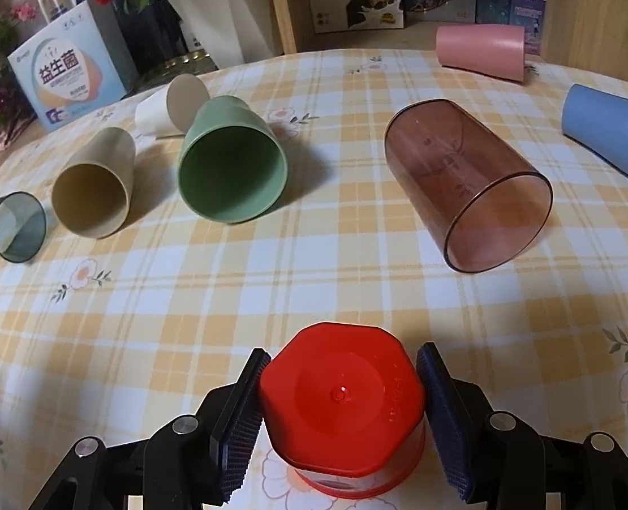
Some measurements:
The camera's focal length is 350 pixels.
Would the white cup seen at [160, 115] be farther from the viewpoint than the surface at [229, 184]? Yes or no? Yes
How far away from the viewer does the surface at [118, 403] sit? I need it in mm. Approx. 169 millimetres
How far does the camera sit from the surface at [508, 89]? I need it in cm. Approx. 32.3 centimetres
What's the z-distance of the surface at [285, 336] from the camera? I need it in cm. Approx. 18.1 centimetres
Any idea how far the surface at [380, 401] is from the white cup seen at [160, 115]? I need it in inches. Approx. 12.8 inches
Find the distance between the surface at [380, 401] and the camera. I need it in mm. Approx. 89 millimetres
